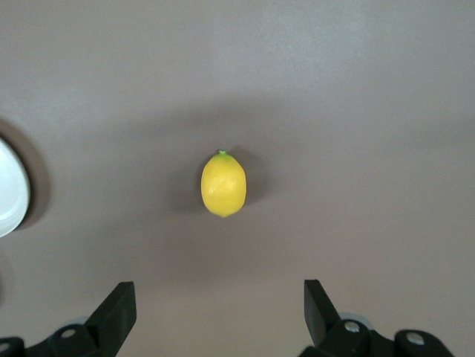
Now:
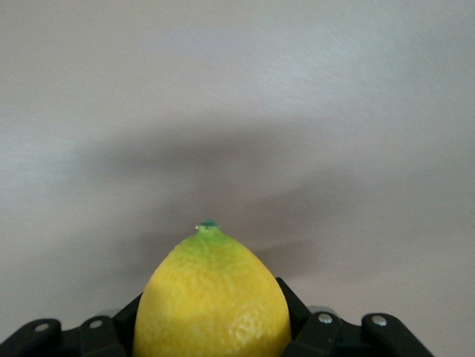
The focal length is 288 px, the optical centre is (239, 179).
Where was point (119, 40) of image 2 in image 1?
[156, 45]
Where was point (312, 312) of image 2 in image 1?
on the gripper
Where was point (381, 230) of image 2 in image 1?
[273, 146]
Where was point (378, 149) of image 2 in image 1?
[272, 106]
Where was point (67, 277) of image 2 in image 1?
[121, 158]
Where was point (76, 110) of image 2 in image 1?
[134, 76]
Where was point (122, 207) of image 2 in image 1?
[151, 125]
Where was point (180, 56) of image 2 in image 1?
[184, 55]
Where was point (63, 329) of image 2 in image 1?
on the gripper
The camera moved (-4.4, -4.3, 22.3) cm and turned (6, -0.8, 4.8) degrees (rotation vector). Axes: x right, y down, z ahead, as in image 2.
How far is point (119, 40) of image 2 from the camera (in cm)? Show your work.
In image 1: (156, 45)
Lens distortion: small
Without the rotation = (156, 45) rotated by (-6, 0.8, -4.8) degrees = (154, 87)
Disparity in y = 87 - 40 = 47 px
Pixels from centre = 87 - 179 = -92 px
Depth = (focal length · move down - pixels from centre · move ahead) / disparity = (288 · (-4.3) - (-92) · 22.3) / 47 = (-1238.4 - (-2051.6)) / 47 = 813.2 / 47 = 17.3 cm
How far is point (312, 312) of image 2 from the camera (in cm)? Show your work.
In image 1: it moves with the camera, so can't triangulate
Depth by eye ≈ 11.2 cm
